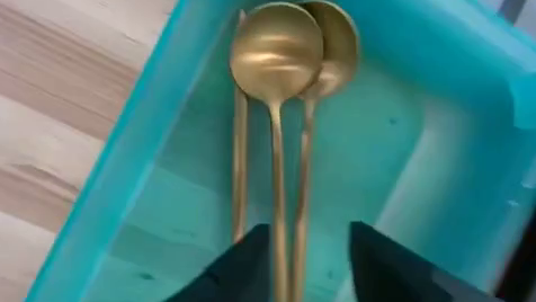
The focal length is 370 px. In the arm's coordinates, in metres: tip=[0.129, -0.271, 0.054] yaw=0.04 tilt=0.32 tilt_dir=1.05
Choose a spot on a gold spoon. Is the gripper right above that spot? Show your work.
Gold spoon: pixel (276, 56)
Spot straight below the gripper: (277, 207)
Error right in the image ~ -0.002 m
Error up in the image ~ 0.064 m
Image right, in the arm's axes = (cos(yaw), sin(yaw)) = (cos(0.04), sin(0.04)) = (0.999, 0.040)
Image up, in the arm's axes = (-sin(yaw), cos(yaw)) = (-0.040, 0.999)
Move = error right * image right + error up * image up = -0.002 * (0.999, 0.040) + 0.064 * (-0.040, 0.999) = (-0.005, 0.064) m
New position = tip + move = (0.129, -0.271) + (-0.005, 0.064) = (0.124, -0.207) m
Length of the move = sqrt((-0.005)**2 + 0.064**2) = 0.064 m
Lined up (within 0.02 m)? 0.064 >= 0.02, so no
